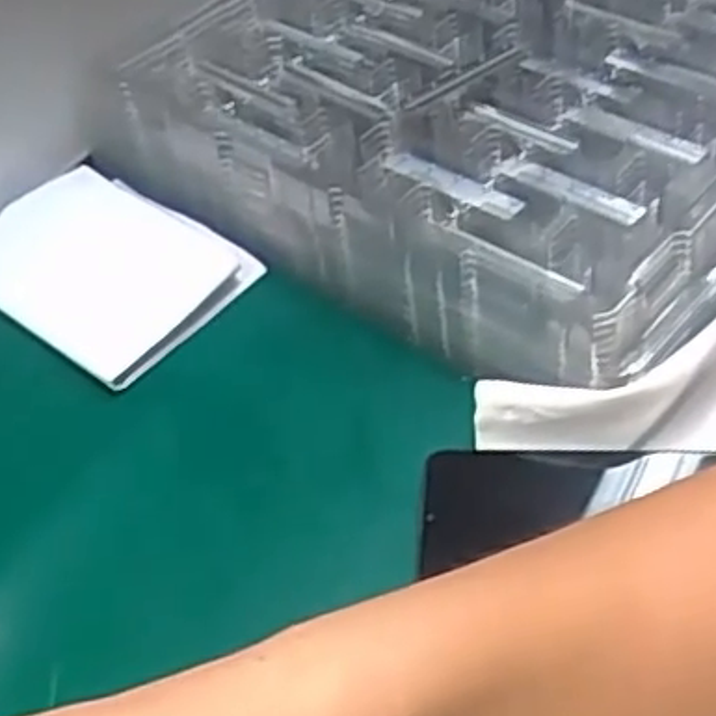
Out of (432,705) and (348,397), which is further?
(348,397)

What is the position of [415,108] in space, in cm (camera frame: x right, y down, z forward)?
(3.1, -13.5, 58.7)

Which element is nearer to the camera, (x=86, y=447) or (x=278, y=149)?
(x=86, y=447)

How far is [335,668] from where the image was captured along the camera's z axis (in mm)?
257

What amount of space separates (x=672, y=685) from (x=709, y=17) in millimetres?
451

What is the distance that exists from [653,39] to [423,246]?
0.715 feet

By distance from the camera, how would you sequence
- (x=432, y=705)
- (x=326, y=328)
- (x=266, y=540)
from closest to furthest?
(x=432, y=705) → (x=266, y=540) → (x=326, y=328)

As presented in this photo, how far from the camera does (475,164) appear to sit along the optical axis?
22.41 inches

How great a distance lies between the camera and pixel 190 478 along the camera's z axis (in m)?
0.51

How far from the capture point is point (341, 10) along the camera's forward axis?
693 mm

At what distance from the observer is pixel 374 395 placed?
53.4cm

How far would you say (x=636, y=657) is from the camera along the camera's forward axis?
0.31m

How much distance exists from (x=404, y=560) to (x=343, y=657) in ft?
0.76

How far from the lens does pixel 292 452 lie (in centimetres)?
51.7

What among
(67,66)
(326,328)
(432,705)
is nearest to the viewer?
(432,705)

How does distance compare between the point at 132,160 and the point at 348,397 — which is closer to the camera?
the point at 348,397

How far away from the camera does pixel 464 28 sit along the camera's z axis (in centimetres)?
65.9

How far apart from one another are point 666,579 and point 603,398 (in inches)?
6.25

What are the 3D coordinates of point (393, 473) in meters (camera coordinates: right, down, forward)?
(0.016, 0.052, 0.504)

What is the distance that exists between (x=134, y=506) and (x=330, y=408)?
0.10 meters

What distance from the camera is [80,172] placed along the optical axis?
2.174 ft

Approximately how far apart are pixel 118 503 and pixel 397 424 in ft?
0.44

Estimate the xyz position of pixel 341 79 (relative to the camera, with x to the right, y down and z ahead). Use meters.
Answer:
(-0.010, -0.166, 0.645)
